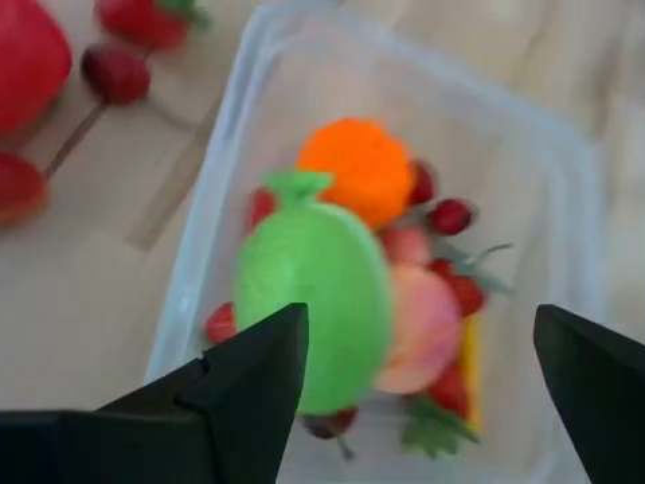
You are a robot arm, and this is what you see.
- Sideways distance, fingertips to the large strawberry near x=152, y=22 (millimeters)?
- 103 mm to the left to line up with the large strawberry near x=152, y=22.
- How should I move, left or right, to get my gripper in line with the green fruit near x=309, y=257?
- Easy: left.
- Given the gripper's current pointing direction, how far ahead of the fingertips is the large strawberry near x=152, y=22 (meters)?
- Around 0.096 m to go.
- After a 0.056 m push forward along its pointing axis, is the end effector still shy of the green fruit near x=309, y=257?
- nope
